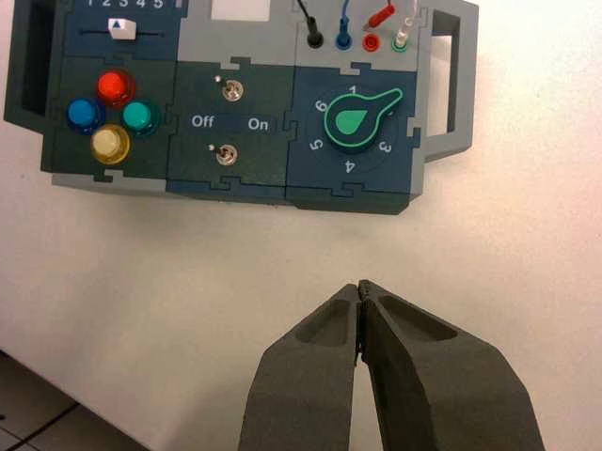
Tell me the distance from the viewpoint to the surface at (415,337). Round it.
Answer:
The camera is 0.09 metres from the surface at (415,337).
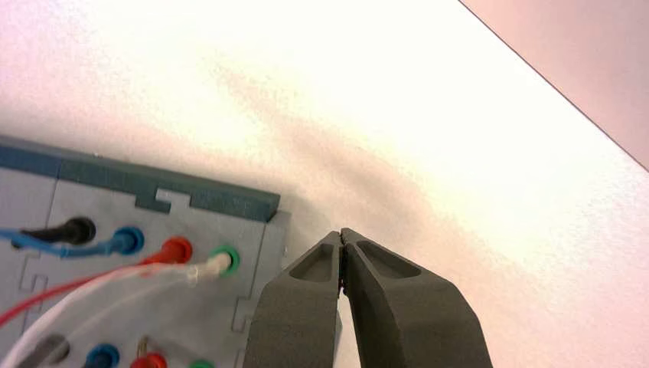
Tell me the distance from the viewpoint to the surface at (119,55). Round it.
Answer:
The camera is 0.24 metres from the surface at (119,55).
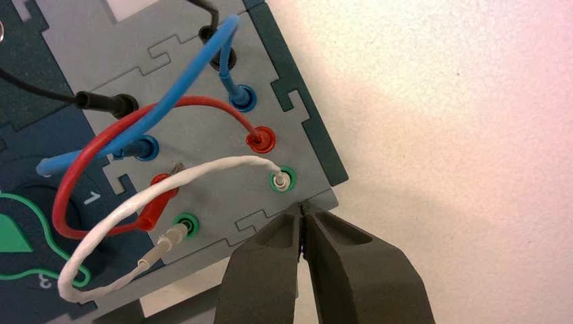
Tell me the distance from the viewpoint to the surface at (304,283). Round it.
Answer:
The camera is 0.24 metres from the surface at (304,283).
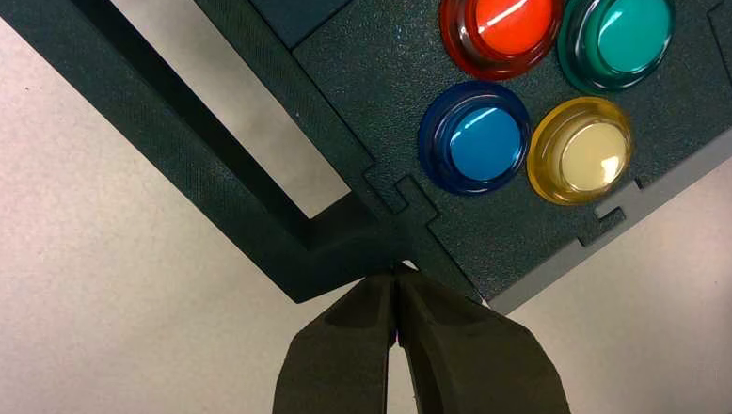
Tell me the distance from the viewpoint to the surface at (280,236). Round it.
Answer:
The camera is 0.12 metres from the surface at (280,236).
